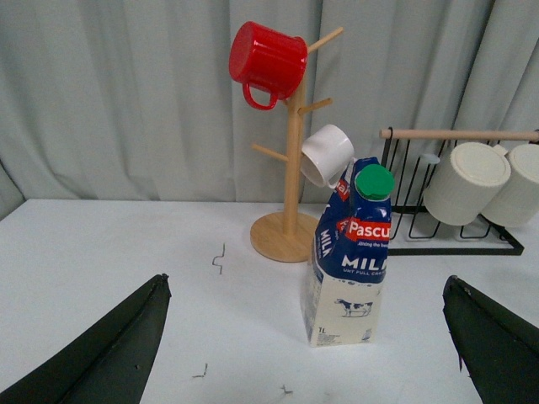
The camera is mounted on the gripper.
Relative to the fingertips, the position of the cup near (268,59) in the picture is higher.
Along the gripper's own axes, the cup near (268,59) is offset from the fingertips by 1.0 cm left, 2.7 cm up and 31.3 cm forward.
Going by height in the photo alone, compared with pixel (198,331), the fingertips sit higher.
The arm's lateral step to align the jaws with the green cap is 7.9 cm right.
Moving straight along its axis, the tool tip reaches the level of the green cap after 17.4 cm.
